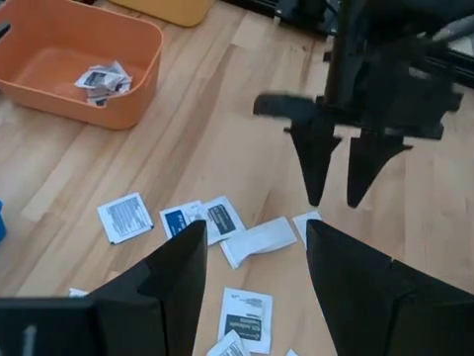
**Question:** gripper has to go left to reach the white packet seen at (270, 236)?
A: Yes B: No
**Answer:** B: No

**Question:** remaining fingertip advance to the white packet seen at (270, 236)?
A: 23.5cm B: 6.6cm C: 12.4cm
**Answer:** A: 23.5cm

**Question:** Along the hand's up/down axis, how far is the white packet seen at (270, 236) from the gripper's pointing line?
A: down: 13.5cm B: up: 13.5cm
**Answer:** A: down: 13.5cm

